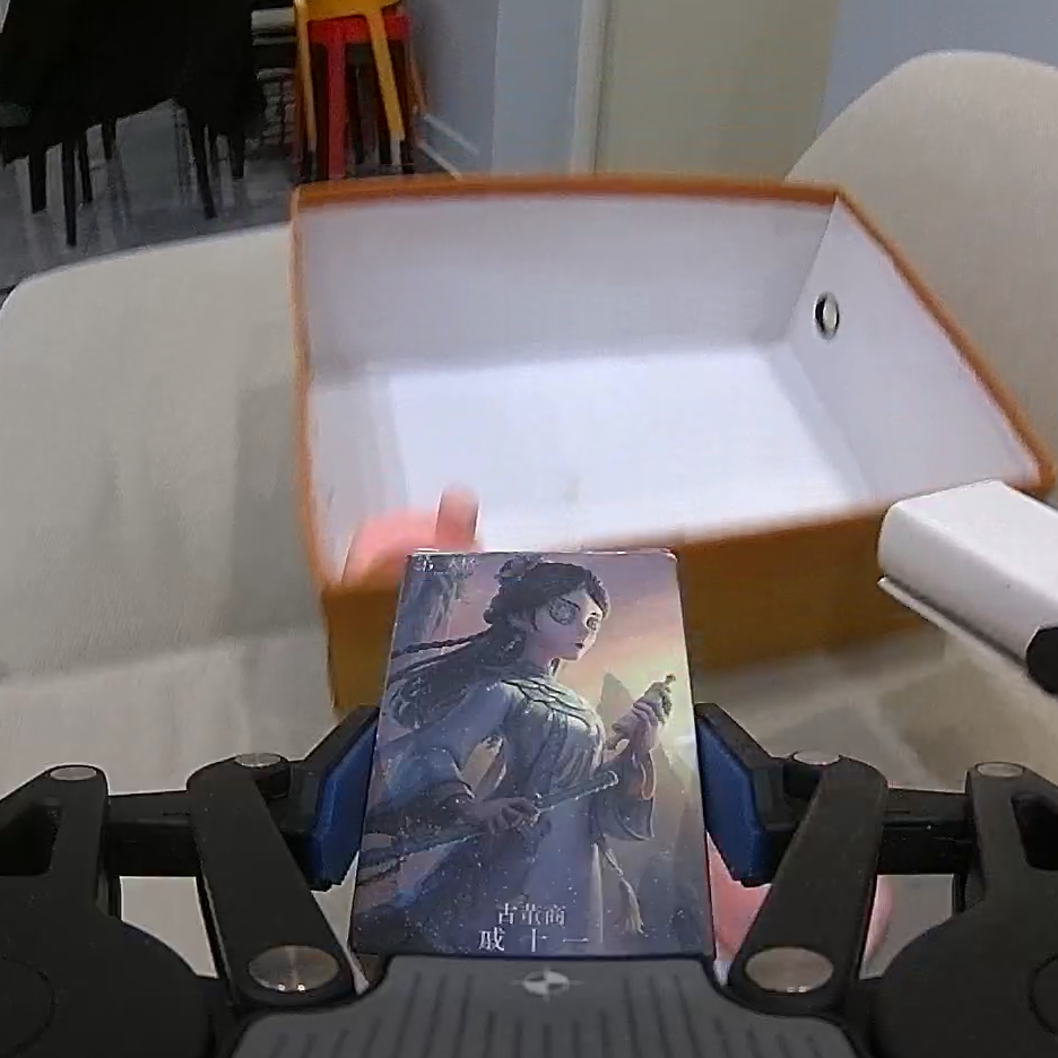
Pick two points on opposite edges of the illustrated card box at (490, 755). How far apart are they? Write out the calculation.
Real span ≈ 4.9 cm
Edge pixels: (374, 756), (695, 754)
Apparent span = √((695 - 374)² + (756 - 754)²) = 321 px
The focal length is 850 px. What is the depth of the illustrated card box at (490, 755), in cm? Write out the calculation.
Distance from the camera = focal length × real span / apparent span = 850 × 4.9 / 321 = 13.0 cm
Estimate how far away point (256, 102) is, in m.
1.84
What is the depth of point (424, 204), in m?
0.37
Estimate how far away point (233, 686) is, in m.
0.34
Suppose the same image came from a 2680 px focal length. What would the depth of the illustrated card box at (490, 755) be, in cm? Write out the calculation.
Distance from the camera = focal length × real span / apparent span = 2680 × 4.9 / 321 = 40.9 cm
